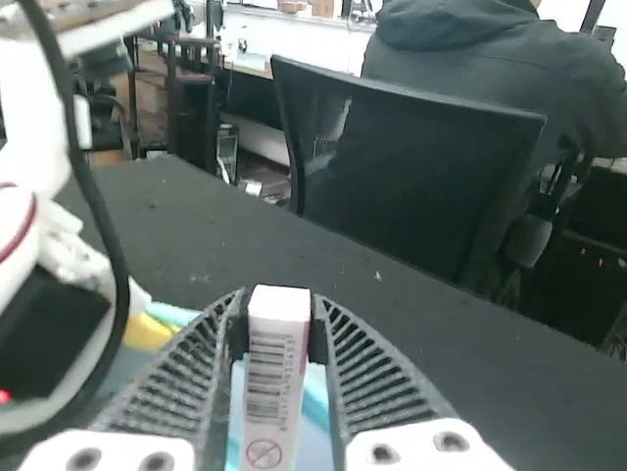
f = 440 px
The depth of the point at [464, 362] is 13.7 inches.
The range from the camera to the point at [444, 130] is 23.9 inches.
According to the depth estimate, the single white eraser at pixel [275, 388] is 5.2 inches from the camera.
